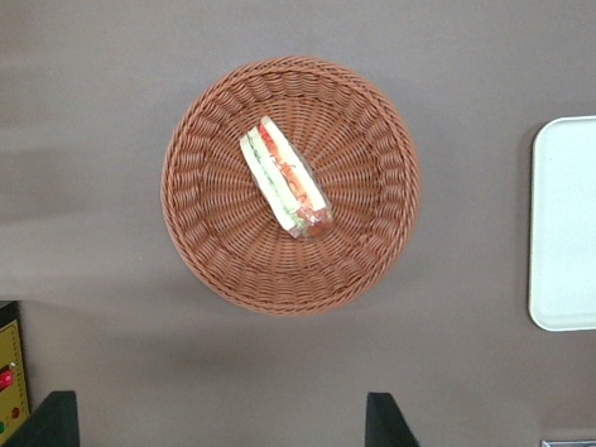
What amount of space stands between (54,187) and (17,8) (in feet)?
0.715

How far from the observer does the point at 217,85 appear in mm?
541

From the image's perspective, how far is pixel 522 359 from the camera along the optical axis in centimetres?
65.3

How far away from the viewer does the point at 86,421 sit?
0.646 metres

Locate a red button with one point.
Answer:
(4,378)

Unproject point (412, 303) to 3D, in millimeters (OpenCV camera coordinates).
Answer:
(146, 104, 638)

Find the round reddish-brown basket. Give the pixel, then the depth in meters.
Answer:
(221, 224), 0.604 meters

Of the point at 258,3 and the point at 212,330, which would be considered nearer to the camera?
the point at 258,3

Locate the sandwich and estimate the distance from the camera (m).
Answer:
(284, 179), 0.511 m

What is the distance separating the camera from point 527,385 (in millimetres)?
658

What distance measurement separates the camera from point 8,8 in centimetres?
57.4

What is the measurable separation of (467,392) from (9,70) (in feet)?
2.347

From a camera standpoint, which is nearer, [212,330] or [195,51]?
[195,51]

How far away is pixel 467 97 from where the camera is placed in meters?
0.606

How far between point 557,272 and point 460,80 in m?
0.270

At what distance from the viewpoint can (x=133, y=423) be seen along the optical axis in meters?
0.649

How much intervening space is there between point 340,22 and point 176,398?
0.524 m

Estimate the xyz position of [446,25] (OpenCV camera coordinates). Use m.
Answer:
(0.172, -0.231, 0.594)

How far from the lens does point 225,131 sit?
58.9 centimetres
